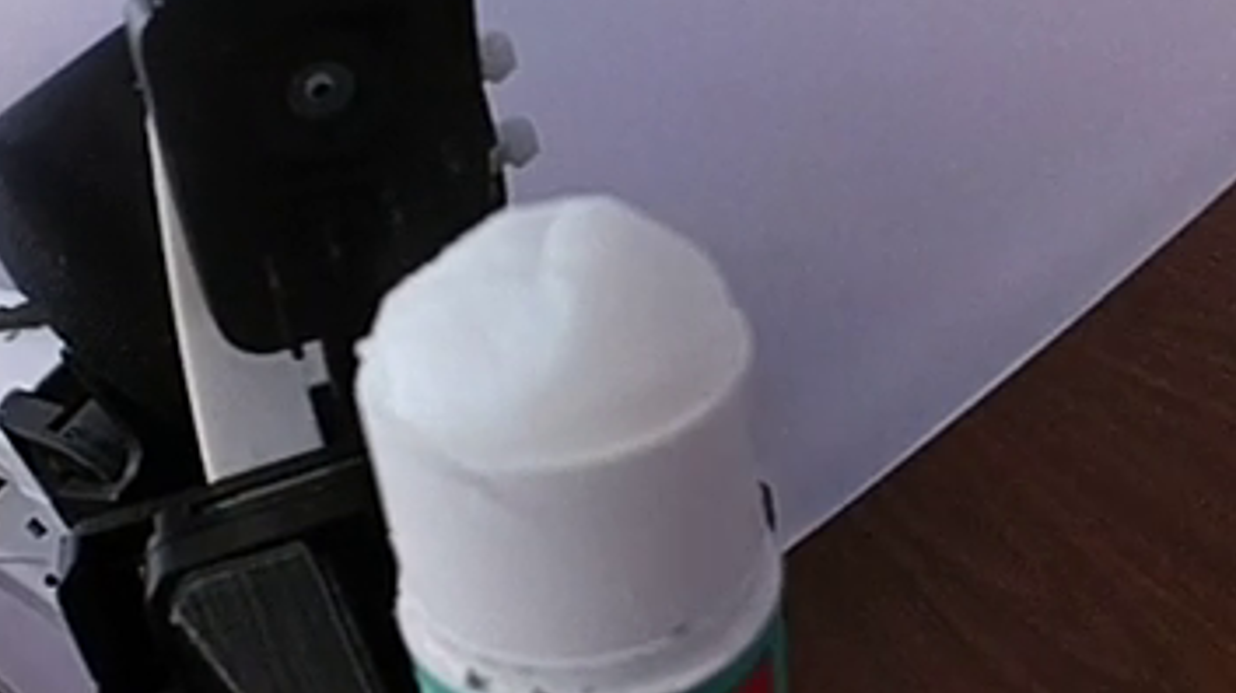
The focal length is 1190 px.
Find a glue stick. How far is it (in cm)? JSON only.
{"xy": [558, 365], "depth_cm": 5.6}
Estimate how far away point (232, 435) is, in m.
0.159
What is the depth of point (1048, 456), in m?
0.625
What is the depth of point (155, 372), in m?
0.206
